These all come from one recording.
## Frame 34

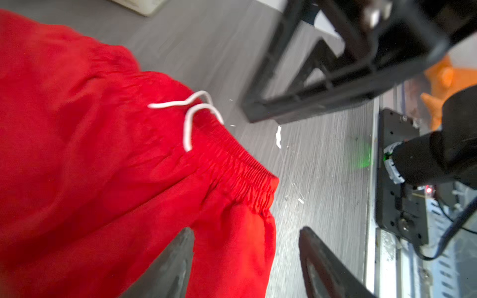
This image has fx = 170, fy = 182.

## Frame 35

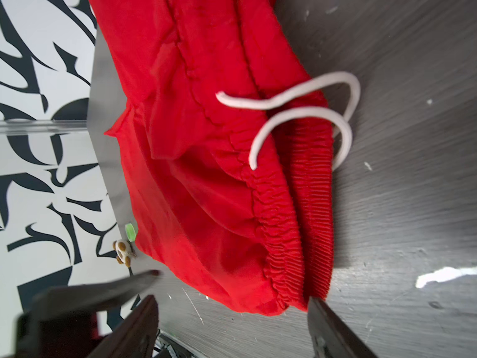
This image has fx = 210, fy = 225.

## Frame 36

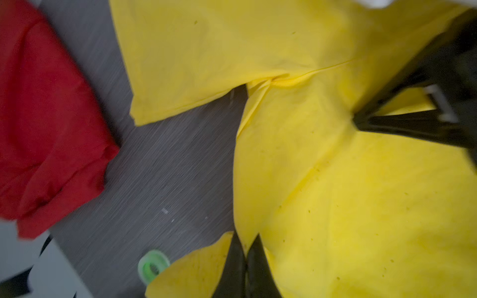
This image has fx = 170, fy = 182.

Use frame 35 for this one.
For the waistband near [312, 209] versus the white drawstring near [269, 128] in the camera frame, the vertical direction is down.
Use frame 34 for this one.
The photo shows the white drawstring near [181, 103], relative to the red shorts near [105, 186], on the right.
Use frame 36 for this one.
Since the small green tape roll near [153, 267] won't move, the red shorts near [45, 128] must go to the right in the image to meet it.
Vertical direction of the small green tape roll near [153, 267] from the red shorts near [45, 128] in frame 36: down
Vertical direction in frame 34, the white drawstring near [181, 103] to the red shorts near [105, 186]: down.
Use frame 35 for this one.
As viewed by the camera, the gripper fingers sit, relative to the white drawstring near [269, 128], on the left.
